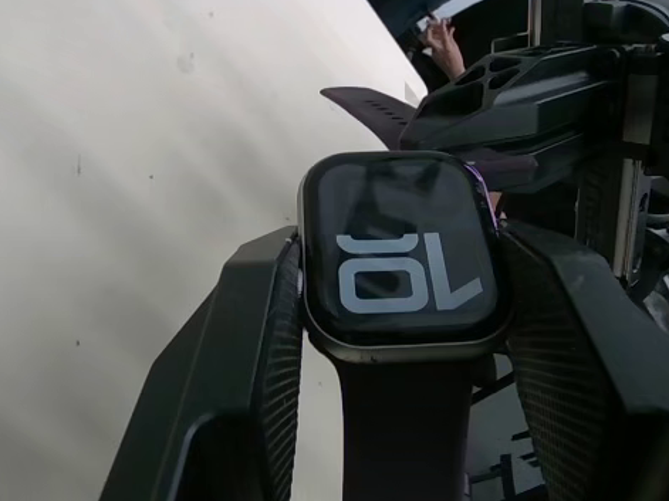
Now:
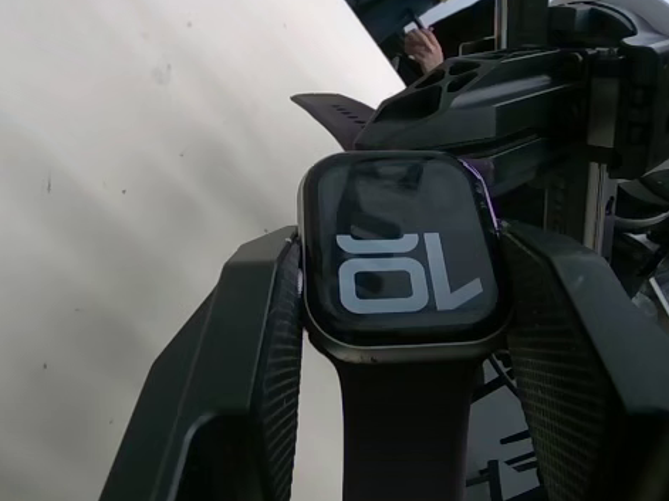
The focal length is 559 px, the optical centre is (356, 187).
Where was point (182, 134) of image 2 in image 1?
[205, 123]
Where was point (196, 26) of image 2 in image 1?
[218, 16]
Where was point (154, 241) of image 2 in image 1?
[179, 228]
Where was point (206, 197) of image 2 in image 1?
[229, 186]
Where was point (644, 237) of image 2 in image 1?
[664, 232]
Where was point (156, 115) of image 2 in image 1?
[180, 104]
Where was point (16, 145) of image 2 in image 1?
[46, 131]
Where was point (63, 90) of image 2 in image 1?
[90, 77]
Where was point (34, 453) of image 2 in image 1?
[68, 432]
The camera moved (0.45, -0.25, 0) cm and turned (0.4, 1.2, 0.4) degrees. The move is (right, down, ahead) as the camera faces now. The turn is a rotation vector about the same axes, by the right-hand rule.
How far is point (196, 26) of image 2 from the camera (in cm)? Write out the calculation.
In image 1: (218, 16)
Lens distortion: small
Corrected for the turn = (218, 16) rotated by (-0.4, -1.2, -0.4) degrees = (205, 20)
Disparity in x = 205 - 196 = 9 px, too small to triangulate
Depth by eye ≈ 29.5 cm
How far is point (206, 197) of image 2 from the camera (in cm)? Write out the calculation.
In image 1: (229, 186)
Lens distortion: small
Corrected for the turn = (229, 186) rotated by (-0.4, -1.2, -0.4) degrees = (217, 191)
Disparity in x = 217 - 206 = 11 px
Pixels from centre = 217 - 356 = -139 px
Depth = (focal length × move right - pixels from centre × move ahead) / disparity = (559 × 0.45 - (-139) × 0) / 11 = (251.55 - 0) / 11 = 251.55 / 11 = 22.9 cm
